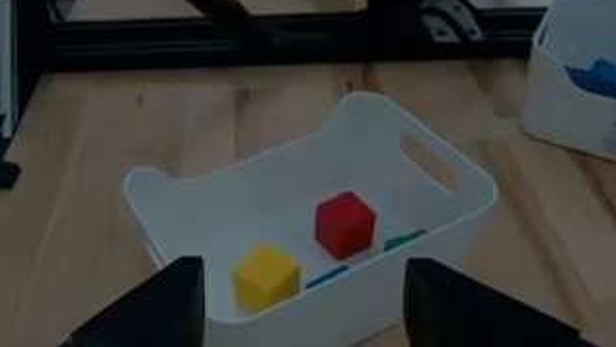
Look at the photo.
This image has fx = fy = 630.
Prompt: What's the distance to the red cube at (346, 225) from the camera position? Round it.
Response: approximately 42 centimeters

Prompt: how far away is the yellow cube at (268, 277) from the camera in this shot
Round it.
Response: approximately 37 centimeters

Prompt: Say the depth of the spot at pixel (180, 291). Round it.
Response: approximately 9 centimeters

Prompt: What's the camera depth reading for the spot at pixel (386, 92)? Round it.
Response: approximately 61 centimeters

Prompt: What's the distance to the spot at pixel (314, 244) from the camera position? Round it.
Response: approximately 45 centimeters

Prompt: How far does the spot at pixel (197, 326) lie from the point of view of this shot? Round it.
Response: approximately 9 centimeters

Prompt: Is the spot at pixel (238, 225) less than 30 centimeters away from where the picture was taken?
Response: nope

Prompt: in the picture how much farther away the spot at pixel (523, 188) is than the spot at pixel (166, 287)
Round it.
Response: approximately 42 centimeters

